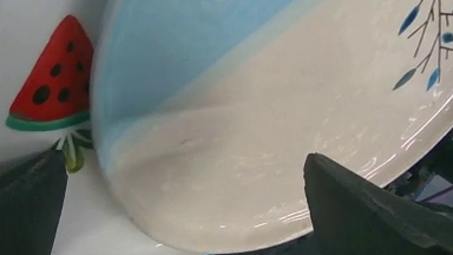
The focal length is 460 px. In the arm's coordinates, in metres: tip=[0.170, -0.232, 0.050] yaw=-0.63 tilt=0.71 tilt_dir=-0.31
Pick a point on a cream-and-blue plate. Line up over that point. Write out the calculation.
Cream-and-blue plate: pixel (315, 57)
Spot straight below the gripper: (158, 139)
Error right in the picture ≈ 0.067 m
Error up in the picture ≈ 0.012 m
Picture right, in the arm's axes = (cos(yaw), sin(yaw)) = (cos(-0.63), sin(-0.63)) = (0.808, -0.589)
Picture up, in the arm's axes = (-sin(yaw), cos(yaw)) = (0.589, 0.808)
Move = error right · picture right + error up · picture up = 0.067 · (0.808, -0.589) + 0.012 · (0.589, 0.808) = (0.061, -0.030) m
Goal = tip + move = (0.170, -0.232) + (0.061, -0.030) = (0.231, -0.262) m
Length of the move = √(0.061² + (-0.030)²) = 0.068 m
Lined up before moving (within 0.02 m)? 0.068 ≥ 0.02, so no
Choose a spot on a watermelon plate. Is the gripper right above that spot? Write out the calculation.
Watermelon plate: pixel (32, 20)
Spot straight below the gripper: (158, 139)
Error right in the picture ≈ -0.029 m
Error up in the picture ≈ 0.050 m
Picture right, in the arm's axes = (cos(yaw), sin(yaw)) = (cos(-0.63), sin(-0.63)) = (0.808, -0.589)
Picture up, in the arm's axes = (-sin(yaw), cos(yaw)) = (0.589, 0.808)
Move = error right · picture right + error up · picture up = -0.029 · (0.808, -0.589) + 0.050 · (0.589, 0.808) = (0.006, 0.057) m
Goal = tip + move = (0.170, -0.232) + (0.006, 0.057) = (0.176, -0.175) m
Length of the move = √(0.006² + 0.057²) = 0.057 m
Lined up (within 0.02 m)? 0.057 ≥ 0.02, so no
